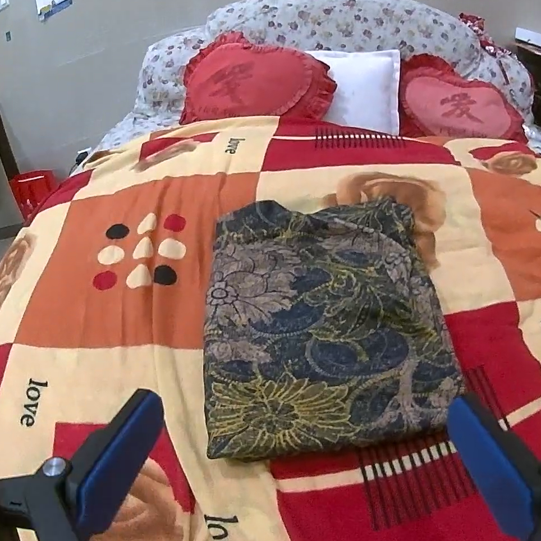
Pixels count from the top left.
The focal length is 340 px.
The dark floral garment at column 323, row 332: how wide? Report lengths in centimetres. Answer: Probably around 21.9 centimetres.
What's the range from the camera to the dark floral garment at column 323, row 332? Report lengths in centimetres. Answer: Approximately 29.8 centimetres.
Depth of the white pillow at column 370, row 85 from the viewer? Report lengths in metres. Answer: Its depth is about 0.789 metres.
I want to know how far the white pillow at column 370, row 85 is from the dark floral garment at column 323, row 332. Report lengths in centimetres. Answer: Somewhere around 78.8 centimetres.
